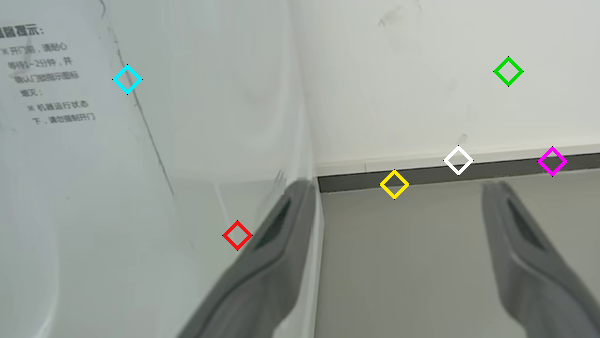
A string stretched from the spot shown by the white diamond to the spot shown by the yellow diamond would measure 156 mm.
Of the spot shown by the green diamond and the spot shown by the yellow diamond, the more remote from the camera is the spot shown by the yellow diamond.
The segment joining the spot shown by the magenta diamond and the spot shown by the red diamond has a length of 801 mm.
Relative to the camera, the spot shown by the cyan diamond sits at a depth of 219 mm.
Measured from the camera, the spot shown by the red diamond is 354 mm away.
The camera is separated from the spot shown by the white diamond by 887 mm.
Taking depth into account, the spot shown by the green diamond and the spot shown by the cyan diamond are 768 mm apart.
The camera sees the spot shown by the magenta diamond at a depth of 870 mm.
